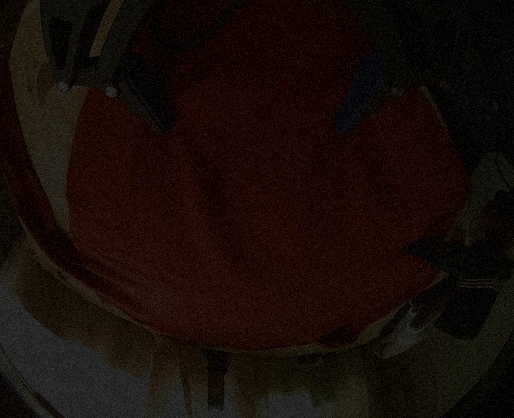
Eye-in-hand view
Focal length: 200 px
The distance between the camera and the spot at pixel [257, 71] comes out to 9cm.
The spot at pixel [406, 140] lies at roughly 11cm from the camera.
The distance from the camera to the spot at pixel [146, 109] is 8cm.
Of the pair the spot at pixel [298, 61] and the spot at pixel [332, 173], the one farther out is the spot at pixel [332, 173].
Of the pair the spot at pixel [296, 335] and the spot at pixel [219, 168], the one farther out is the spot at pixel [296, 335].
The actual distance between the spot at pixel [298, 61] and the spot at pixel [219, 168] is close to 8cm.
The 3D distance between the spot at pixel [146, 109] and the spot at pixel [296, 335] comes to 43cm.
